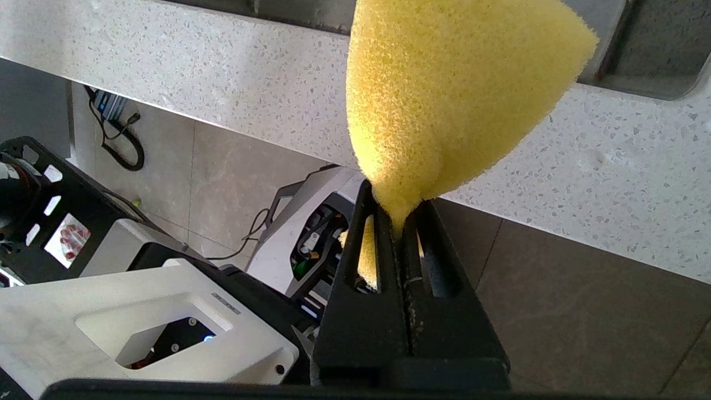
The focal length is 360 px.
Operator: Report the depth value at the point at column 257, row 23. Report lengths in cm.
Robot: 30.8 centimeters.
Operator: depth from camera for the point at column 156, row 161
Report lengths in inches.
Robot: 64.5 inches.
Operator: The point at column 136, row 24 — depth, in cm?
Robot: 35.9 centimeters.
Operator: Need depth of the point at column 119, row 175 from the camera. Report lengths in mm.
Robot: 1739 millimeters.
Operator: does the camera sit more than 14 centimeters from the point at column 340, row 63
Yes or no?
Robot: Yes.
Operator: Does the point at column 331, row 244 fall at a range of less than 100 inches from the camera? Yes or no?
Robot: Yes.
